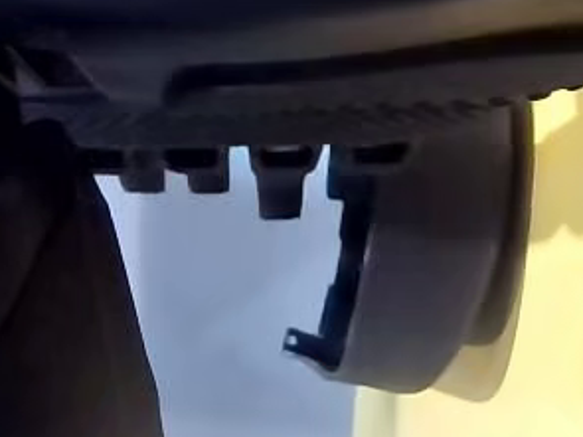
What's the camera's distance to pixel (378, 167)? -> It's about 10cm away.
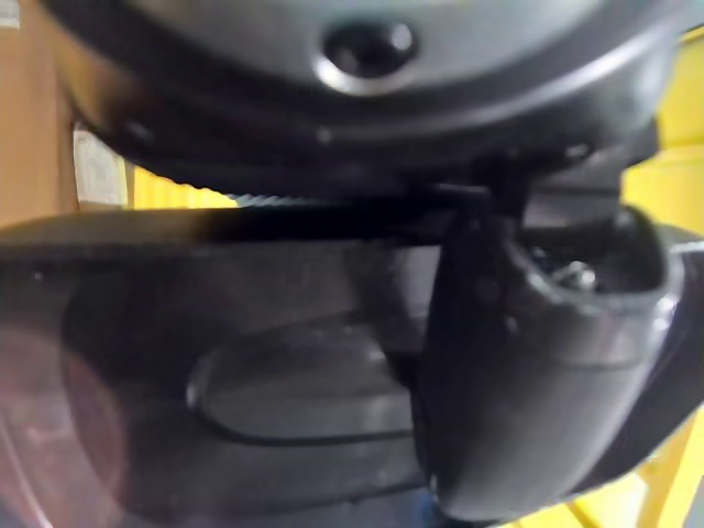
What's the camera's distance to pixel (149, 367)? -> It's about 8cm away.
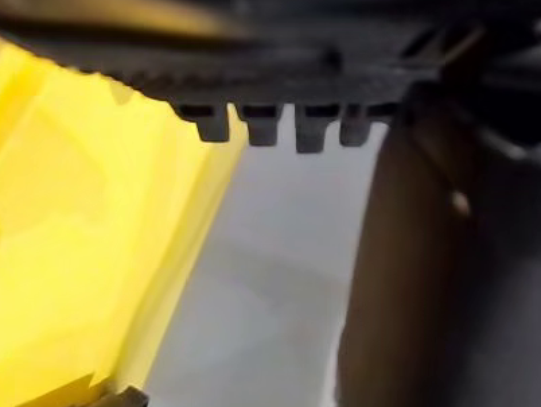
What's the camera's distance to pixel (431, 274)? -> It's about 5cm away.
